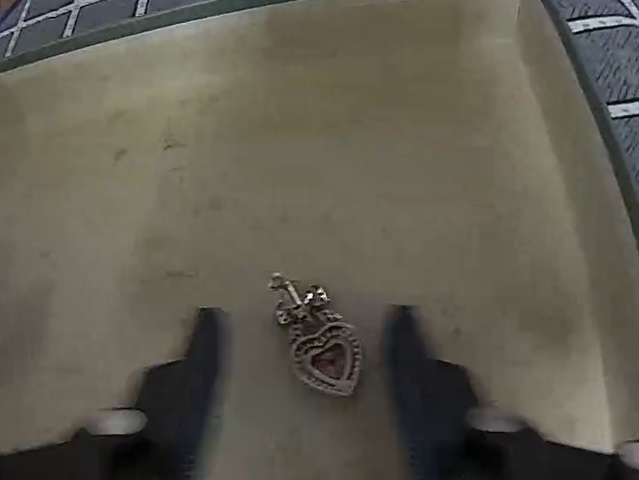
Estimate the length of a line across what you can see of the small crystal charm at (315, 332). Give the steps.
True size ~ 1.5 cm
Opposite edges: (290, 341), (345, 322)
Apparent size = sqrt((345 - 290)**2 + (341 - 322)**2) = 58 px
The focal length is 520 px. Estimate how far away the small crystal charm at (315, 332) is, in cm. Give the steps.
Depth = focal length * true size / apparent size = 520 * 1.5 / 58 = 13.4 cm
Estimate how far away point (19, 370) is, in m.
0.146
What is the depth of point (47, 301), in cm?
15.7
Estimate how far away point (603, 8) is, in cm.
17.3
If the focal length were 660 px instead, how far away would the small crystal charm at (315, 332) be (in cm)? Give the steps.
Depth = focal length * true size / apparent size = 660 * 1.5 / 58 = 17.1 cm
